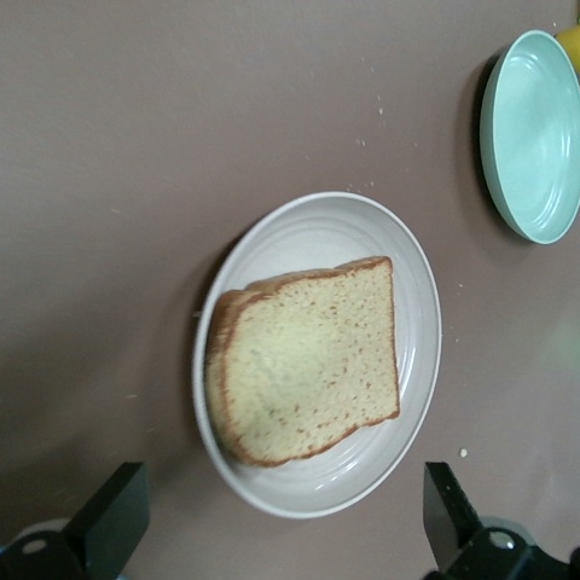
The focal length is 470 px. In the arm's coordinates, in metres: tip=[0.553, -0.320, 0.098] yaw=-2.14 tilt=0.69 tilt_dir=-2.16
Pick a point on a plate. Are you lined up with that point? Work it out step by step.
Plate: pixel (324, 224)
Spot straight below the gripper: (167, 400)
Offset right in the picture ≈ 0.102 m
Offset up in the picture ≈ 0.093 m
Picture right, in the arm's axes = (cos(yaw), sin(yaw)) = (cos(-2.14), sin(-2.14)) = (-0.539, -0.842)
Picture up, in the arm's axes = (-sin(yaw), cos(yaw)) = (0.842, -0.539)
Move = offset right × picture right + offset up × picture up = 0.102 × (-0.539, -0.842) + 0.093 × (0.842, -0.539) = (0.023, -0.136) m
New position = tip + move = (0.553, -0.320) + (0.023, -0.136) = (0.576, -0.456) m
Distance to move = √(0.023² + (-0.136)²) = 0.138 m
Lined up (within 0.02 m)? 0.138 ≥ 0.02, so no
